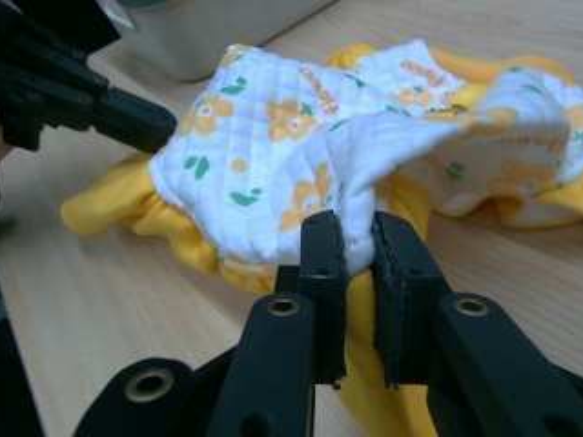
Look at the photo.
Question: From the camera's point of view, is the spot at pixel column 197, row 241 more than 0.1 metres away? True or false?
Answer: True

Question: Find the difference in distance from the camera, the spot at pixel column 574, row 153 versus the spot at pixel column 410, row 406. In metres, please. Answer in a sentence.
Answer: The spot at pixel column 574, row 153 is farther from the camera than the spot at pixel column 410, row 406 by 0.070 metres.

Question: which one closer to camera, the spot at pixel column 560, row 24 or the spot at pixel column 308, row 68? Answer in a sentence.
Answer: Of the spot at pixel column 560, row 24 and the spot at pixel column 308, row 68, the one in front from the camera's view is the spot at pixel column 308, row 68.

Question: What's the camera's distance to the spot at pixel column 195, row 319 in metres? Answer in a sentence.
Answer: Seen from the camera, the spot at pixel column 195, row 319 lies at a depth of 0.204 metres.

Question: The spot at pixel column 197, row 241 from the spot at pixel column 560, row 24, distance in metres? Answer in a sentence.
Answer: Measured in 3D, the distance from the spot at pixel column 197, row 241 to the spot at pixel column 560, row 24 is 0.311 metres.

